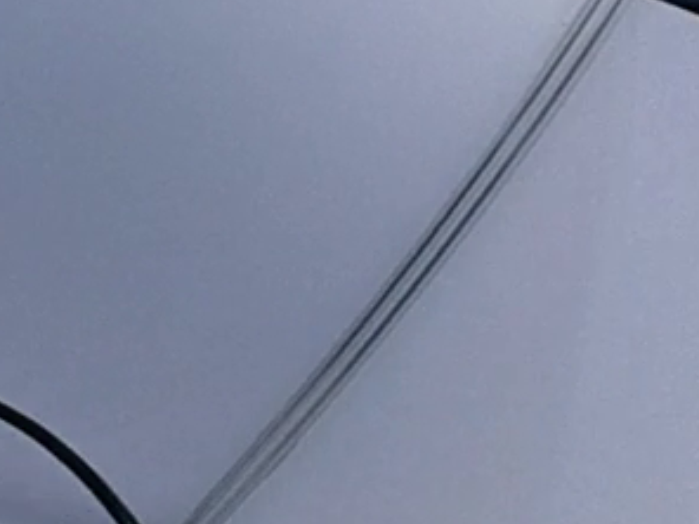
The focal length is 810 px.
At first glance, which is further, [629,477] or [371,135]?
[371,135]

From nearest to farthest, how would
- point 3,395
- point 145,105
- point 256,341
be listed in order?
point 145,105 → point 3,395 → point 256,341

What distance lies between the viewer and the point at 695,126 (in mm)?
774

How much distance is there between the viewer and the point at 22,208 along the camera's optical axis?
2.457ft

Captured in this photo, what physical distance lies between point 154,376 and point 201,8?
42.4 cm

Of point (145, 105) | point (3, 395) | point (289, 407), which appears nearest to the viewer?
point (145, 105)

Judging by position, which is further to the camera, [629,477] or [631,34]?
[631,34]

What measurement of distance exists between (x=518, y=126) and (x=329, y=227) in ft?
0.829

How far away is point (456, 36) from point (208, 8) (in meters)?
0.279

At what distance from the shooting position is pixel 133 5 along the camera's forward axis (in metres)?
0.698

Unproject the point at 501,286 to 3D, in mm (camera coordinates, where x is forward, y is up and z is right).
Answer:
(885, -28, 167)

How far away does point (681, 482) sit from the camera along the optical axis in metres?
0.644

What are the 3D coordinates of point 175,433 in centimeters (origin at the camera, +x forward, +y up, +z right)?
(96.9, -21.1, -20.8)

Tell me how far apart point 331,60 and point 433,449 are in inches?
16.50

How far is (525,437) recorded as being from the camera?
780 millimetres

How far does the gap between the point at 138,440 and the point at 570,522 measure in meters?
0.521

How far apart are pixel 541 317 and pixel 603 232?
0.106 m

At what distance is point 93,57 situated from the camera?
2.317ft

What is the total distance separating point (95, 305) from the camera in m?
0.836

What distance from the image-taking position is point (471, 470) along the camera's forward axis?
80.9 centimetres

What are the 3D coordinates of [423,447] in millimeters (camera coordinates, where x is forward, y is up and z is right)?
(869, -199, 84)

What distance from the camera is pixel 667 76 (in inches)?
32.44

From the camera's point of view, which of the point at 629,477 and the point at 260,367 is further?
the point at 260,367
